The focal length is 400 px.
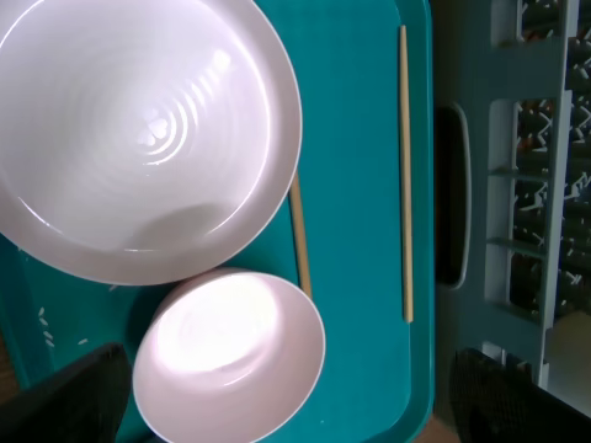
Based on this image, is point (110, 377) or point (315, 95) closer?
point (110, 377)

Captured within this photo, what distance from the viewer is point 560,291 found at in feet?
1.400

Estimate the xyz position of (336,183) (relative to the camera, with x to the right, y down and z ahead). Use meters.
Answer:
(0.030, -0.028, 0.297)

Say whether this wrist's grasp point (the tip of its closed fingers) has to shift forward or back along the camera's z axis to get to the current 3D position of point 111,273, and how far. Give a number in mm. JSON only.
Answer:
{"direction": "forward", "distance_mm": 140}

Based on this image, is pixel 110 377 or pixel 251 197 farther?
pixel 251 197

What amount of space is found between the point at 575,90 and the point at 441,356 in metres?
0.275

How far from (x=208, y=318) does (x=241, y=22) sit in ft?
0.623

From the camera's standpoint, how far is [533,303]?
0.928 feet

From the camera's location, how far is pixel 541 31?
23.4cm

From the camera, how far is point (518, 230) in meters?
0.285

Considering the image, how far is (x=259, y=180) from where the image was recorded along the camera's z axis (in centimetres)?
26.8

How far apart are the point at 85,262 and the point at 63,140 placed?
7.0 centimetres

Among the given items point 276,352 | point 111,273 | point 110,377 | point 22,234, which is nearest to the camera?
point 110,377

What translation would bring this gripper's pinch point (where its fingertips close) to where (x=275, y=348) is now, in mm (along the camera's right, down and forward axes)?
(-14, 61, 201)

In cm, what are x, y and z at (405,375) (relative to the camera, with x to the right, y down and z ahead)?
(10.2, 14.4, 37.0)

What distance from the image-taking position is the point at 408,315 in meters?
0.349

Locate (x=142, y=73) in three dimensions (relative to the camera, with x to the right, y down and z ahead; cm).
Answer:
(-8.8, -8.5, 22.9)

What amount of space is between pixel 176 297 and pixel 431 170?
0.214 meters

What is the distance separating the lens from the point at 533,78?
9.57 inches

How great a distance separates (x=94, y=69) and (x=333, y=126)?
15.4cm

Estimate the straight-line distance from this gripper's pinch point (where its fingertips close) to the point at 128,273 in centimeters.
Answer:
17.5

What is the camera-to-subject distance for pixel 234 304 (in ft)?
0.921

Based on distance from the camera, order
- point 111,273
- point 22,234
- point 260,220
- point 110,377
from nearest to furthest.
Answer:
point 110,377
point 22,234
point 111,273
point 260,220

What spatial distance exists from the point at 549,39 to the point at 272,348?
0.267 metres

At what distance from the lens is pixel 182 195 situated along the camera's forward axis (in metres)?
0.253

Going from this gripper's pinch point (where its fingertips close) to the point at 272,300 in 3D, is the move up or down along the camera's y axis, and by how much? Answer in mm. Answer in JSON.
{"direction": "down", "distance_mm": 22}

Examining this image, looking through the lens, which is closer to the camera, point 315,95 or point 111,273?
point 111,273
